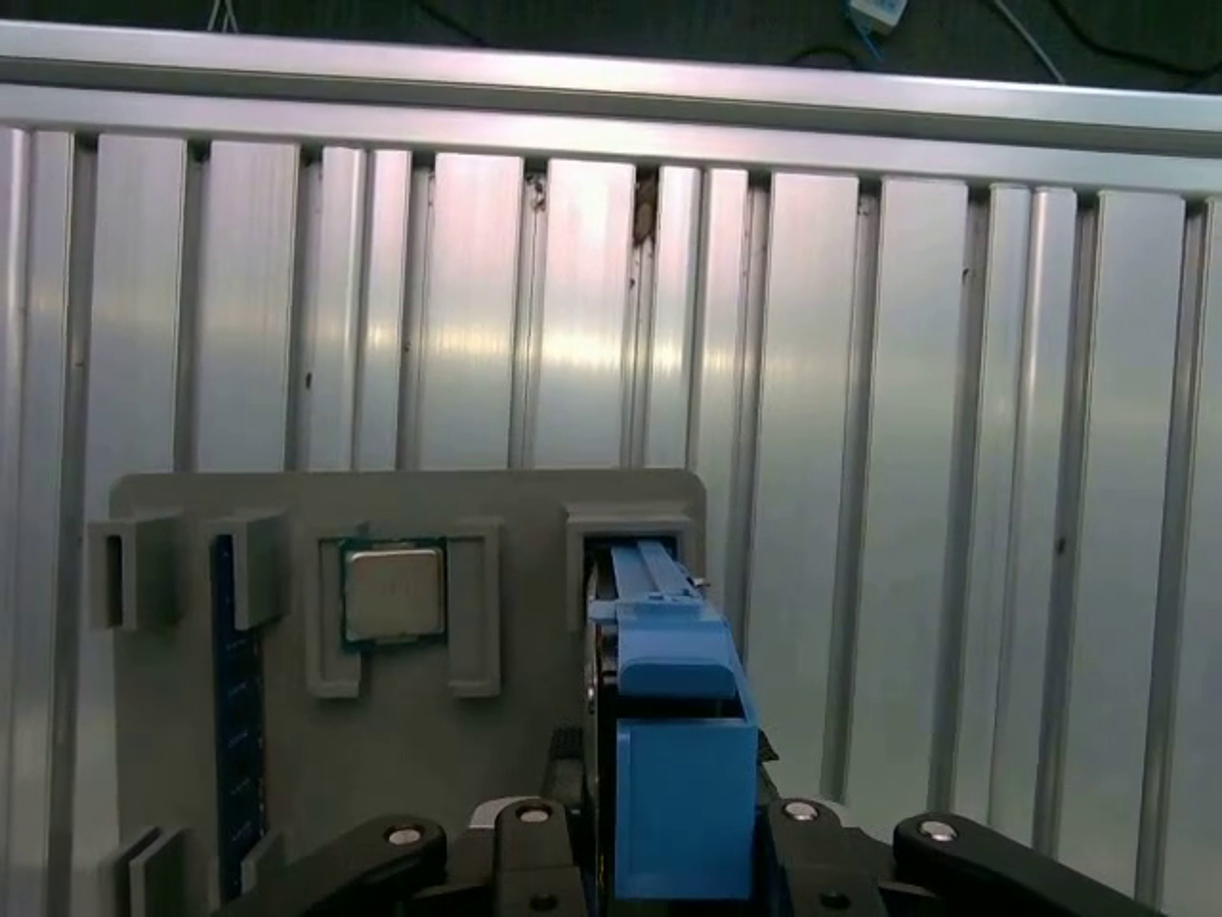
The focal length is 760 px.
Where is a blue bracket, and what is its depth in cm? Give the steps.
Pixel: (684, 768)
Opposite edges: (617, 727), (754, 714)
Size in pixels = sqrt((754 - 617)^2 + (727 - 714)^2) = 138 px
Real size: about 2.1 cm
Distance = focal length * real size / size in pixels = 760 * 2.1 / 138 = 11.6 cm
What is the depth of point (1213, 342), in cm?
27.4
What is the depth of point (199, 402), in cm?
27.0
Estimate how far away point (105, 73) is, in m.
0.27
